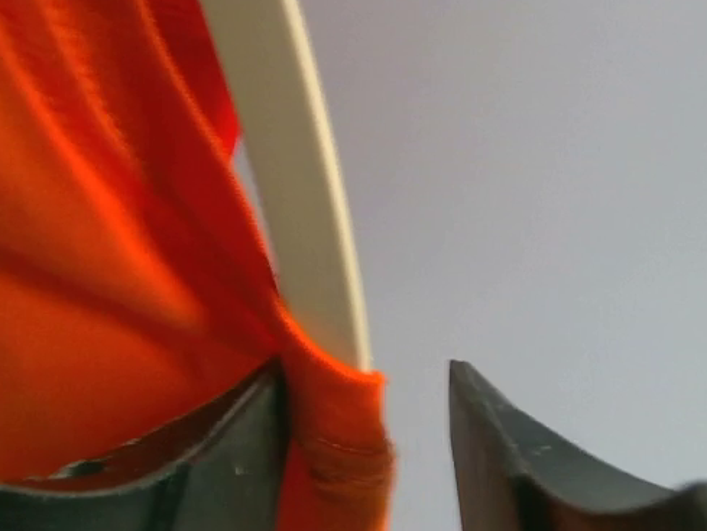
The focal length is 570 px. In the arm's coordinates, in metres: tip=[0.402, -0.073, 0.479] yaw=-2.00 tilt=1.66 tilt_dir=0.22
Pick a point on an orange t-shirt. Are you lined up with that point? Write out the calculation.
Orange t-shirt: at (125, 292)
Going straight down, the gripper lands at: (89, 404)
Gap right in the picture ≈ -0.030 m, after correcting for the viewing angle (in raw pixels, the point is right of the landing spot)
Gap up in the picture ≈ -0.003 m
Picture right, in the arm's axes = (cos(yaw), sin(yaw)) = (cos(-2.00), sin(-2.00)) = (-0.416, -0.909)
Picture up, in the arm's axes = (-sin(yaw), cos(yaw)) = (0.909, -0.416)
Move = gap right · picture right + gap up · picture up = -0.030 · (-0.416, -0.909) + (-0.003) · (0.909, -0.416) = (0.010, 0.029) m
New position = tip + move = (0.402, -0.073) + (0.010, 0.029) = (0.412, -0.044) m
Length of the move = √(0.010² + 0.029²) = 0.031 m
Lined up (within 0.02 m)? 0.031 ≥ 0.02, so no
